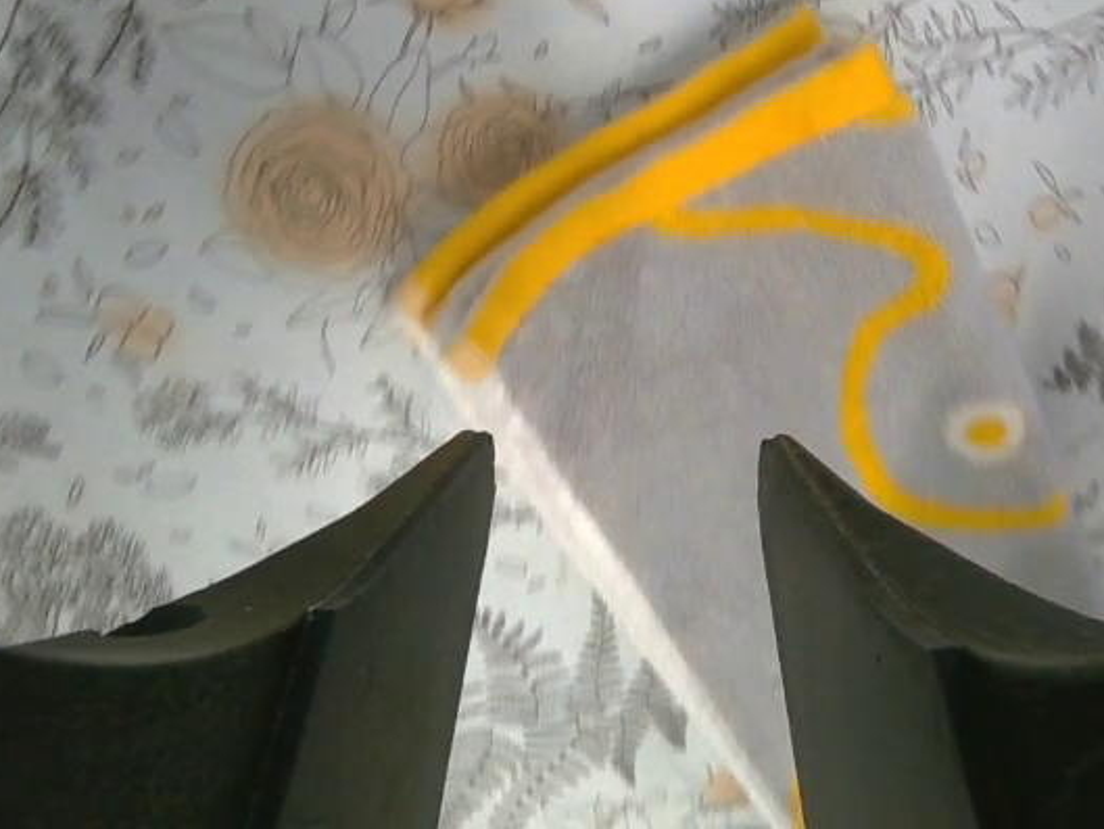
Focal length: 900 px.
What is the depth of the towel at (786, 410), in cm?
23.6
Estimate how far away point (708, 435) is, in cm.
23.1
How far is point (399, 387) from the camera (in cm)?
22.1
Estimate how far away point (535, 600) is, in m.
0.249
